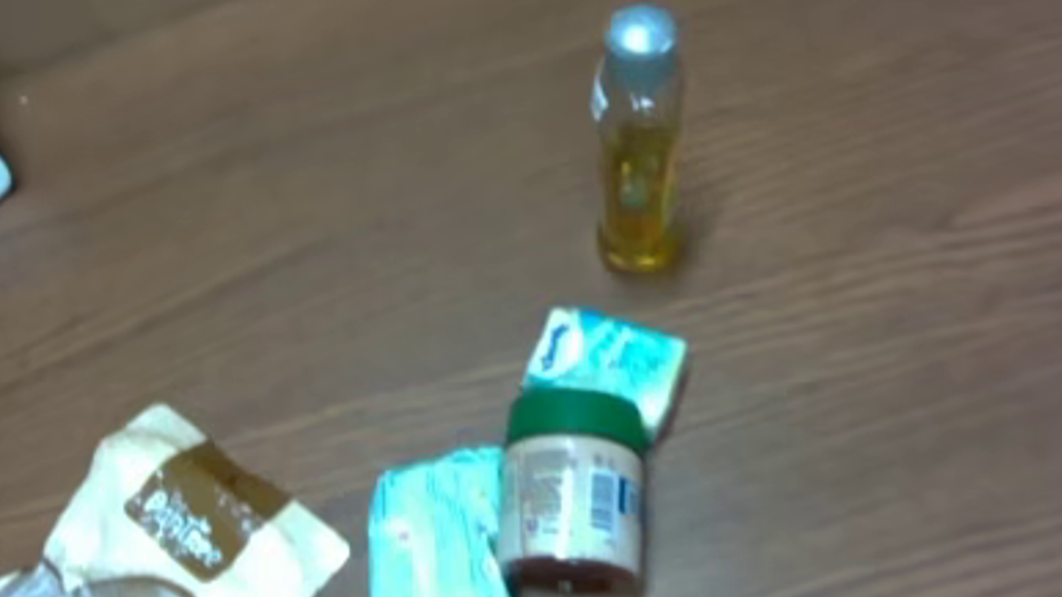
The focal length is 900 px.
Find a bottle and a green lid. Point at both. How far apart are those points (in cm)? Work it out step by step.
Bottle: pixel (639, 83), depth ≈ 39.6 cm
Green lid: pixel (554, 408), depth ≈ 41.9 cm
Offset in the image plane ≈ 15.0 cm
Depth offset = 41.9 − 39.6 = 2.3 cm
Distance = √(offset in the image plane² + depth offset²) = √(15.0² + 2.3²) = 15.2 cm
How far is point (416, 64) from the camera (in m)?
0.620
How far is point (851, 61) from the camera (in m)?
0.551
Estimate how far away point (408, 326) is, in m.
0.525
